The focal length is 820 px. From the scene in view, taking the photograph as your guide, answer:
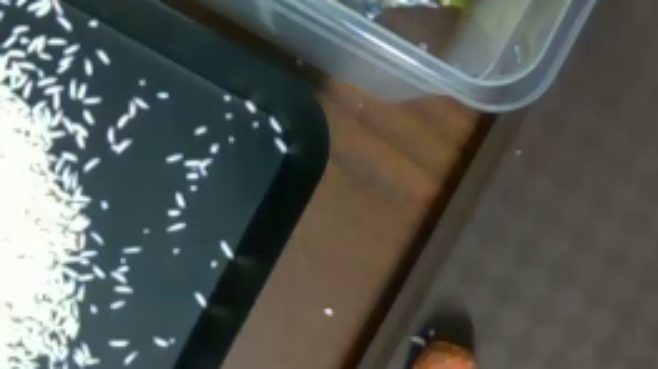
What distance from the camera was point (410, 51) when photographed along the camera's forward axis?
23.5cm

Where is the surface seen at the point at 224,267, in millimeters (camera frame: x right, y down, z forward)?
(-40, 32, 310)

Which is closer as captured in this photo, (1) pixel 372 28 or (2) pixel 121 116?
(1) pixel 372 28

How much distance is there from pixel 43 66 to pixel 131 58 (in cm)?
3.2

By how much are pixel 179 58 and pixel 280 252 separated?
8.2 centimetres

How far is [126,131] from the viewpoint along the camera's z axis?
0.997ft

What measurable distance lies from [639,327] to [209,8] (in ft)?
0.720

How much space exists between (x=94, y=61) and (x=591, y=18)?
20.1 centimetres

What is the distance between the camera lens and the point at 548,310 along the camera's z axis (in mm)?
336

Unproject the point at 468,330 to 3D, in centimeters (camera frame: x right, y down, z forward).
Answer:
(5.6, 5.9, 32.9)

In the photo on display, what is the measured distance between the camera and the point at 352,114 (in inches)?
12.76

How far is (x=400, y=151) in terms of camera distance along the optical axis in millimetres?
328

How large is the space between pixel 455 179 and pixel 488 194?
1.5 centimetres

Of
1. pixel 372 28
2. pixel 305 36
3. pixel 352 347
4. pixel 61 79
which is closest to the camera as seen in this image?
pixel 372 28

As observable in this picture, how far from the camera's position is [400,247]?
1.073 feet

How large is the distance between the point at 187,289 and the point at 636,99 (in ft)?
0.662

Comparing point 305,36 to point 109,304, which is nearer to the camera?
point 305,36

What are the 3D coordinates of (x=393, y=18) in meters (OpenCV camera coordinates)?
(0.025, -0.064, 0.321)

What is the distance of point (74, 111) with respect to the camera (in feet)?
0.985

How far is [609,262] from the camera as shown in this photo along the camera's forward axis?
342 mm

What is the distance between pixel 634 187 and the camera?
345mm

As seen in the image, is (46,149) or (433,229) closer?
(46,149)

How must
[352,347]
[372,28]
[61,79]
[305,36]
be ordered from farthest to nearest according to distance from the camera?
1. [352,347]
2. [61,79]
3. [305,36]
4. [372,28]
